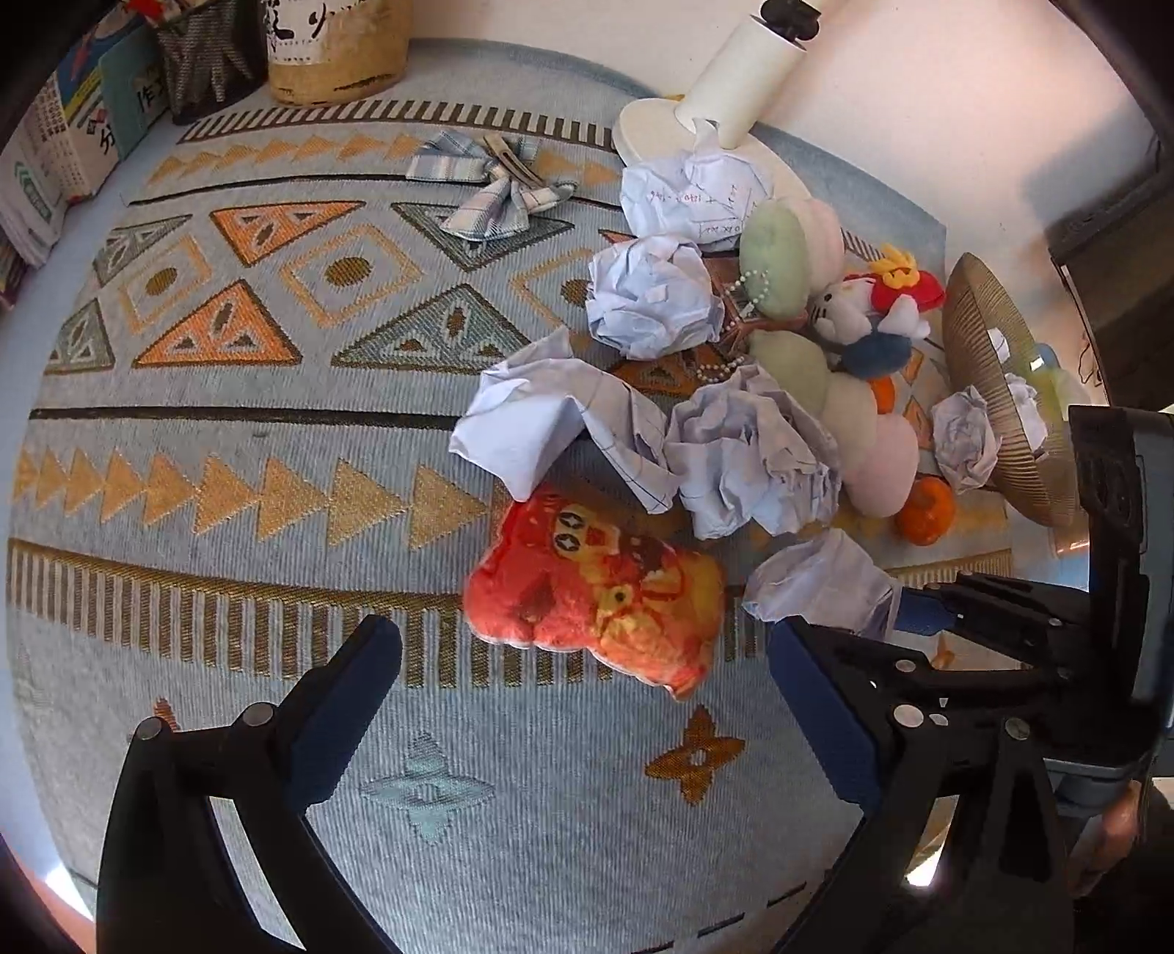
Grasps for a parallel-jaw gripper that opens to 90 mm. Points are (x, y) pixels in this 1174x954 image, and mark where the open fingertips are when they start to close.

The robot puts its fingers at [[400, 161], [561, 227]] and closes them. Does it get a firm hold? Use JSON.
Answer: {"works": true}

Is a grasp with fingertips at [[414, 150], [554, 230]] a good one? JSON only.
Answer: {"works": true}

